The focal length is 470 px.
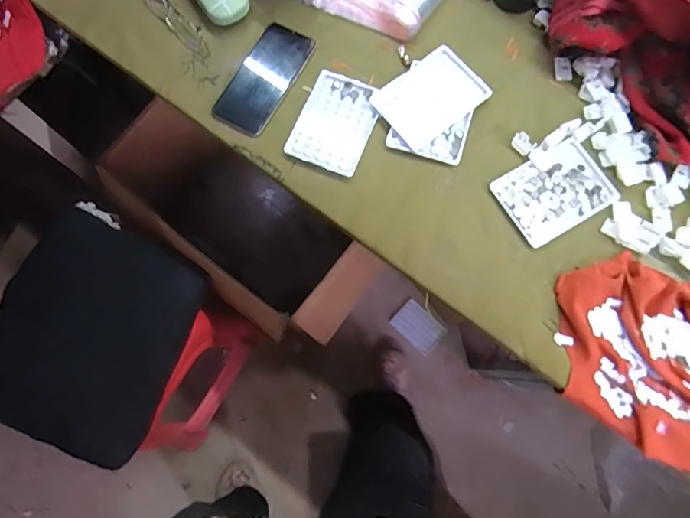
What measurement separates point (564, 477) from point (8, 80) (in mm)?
1443

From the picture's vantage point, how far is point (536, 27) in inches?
25.42

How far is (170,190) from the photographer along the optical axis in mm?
1004

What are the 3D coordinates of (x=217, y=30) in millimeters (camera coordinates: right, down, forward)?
(-179, -321, 634)

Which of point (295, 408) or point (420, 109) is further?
point (295, 408)

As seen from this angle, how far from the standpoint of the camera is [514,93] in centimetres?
61.9

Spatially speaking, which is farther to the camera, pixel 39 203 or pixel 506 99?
pixel 39 203

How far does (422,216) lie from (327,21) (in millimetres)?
312

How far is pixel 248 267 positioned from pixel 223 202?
18.0cm

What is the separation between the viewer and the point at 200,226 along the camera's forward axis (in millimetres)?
1096

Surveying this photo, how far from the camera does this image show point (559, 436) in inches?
49.83

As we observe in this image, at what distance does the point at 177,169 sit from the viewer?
989 millimetres

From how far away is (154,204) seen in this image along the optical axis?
99.3 centimetres

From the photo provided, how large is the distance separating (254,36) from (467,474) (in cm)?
116.8

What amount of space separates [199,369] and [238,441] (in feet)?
0.94

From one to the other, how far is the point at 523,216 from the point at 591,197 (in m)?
0.09

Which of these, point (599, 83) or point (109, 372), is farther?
point (109, 372)

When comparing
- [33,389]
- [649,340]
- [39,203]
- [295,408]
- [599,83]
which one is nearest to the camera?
[649,340]

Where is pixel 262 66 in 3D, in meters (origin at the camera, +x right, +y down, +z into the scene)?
(-0.114, -0.263, 0.621)

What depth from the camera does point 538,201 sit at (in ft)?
1.92

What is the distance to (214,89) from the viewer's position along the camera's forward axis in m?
0.61

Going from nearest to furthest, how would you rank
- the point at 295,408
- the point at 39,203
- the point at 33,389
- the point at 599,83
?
the point at 599,83, the point at 33,389, the point at 295,408, the point at 39,203

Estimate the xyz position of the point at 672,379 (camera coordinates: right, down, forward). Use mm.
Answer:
(355, 129, 536)
